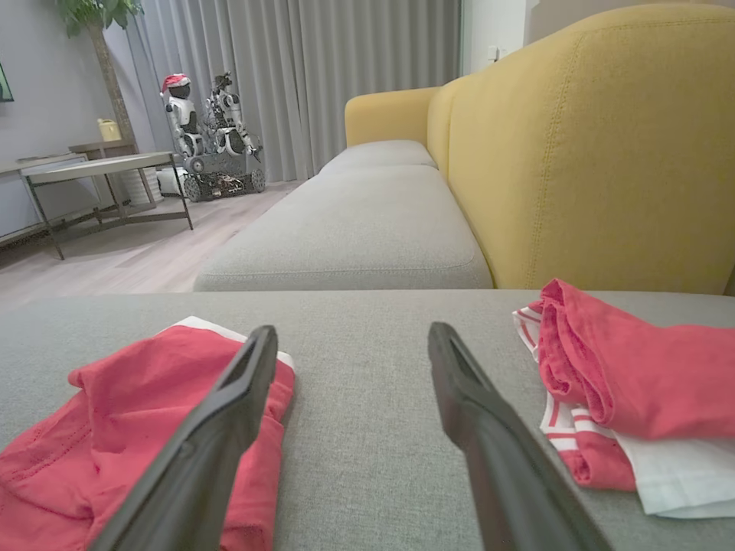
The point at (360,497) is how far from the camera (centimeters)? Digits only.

20.4

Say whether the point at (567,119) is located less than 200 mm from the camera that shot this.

No

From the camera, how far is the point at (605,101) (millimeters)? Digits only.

477

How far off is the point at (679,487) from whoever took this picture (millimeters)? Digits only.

189

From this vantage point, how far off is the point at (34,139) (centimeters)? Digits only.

241.6

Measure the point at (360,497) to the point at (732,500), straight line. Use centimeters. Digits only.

19.4

